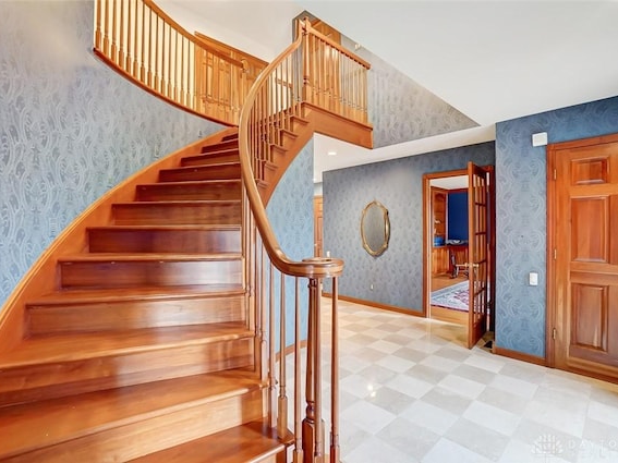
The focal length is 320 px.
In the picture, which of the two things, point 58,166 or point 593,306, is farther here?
point 593,306

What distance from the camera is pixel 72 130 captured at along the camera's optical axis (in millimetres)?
2095

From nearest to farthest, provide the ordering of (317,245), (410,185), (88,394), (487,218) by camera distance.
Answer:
1. (88,394)
2. (487,218)
3. (410,185)
4. (317,245)

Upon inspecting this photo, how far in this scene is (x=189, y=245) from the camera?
2.22m

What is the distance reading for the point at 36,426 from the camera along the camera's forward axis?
1.16 meters

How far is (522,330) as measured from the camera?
3.30 meters

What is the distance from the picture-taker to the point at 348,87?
4.10m

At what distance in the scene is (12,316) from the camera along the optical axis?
1474 mm

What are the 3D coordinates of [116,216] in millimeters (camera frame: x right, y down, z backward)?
(-1521, -121, -2459)

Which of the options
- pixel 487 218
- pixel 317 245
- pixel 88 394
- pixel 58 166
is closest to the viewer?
pixel 88 394

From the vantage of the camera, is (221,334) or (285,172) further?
(285,172)

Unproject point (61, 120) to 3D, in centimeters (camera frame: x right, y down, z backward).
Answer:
(-159, -71, -199)

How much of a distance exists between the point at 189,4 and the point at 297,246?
3.90 m

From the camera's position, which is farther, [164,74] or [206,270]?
[164,74]

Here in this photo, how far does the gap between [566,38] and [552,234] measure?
187 centimetres

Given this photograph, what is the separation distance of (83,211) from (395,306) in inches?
173

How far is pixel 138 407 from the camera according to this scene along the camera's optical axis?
1285mm

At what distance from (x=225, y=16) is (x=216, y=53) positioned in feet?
4.48

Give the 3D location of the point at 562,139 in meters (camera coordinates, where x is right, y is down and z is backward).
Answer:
(2.40, -0.87, -3.04)

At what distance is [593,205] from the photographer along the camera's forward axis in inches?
115

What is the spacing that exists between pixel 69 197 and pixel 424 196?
14.2 ft

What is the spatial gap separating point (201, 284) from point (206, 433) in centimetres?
84

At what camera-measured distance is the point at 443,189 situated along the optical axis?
8736 millimetres
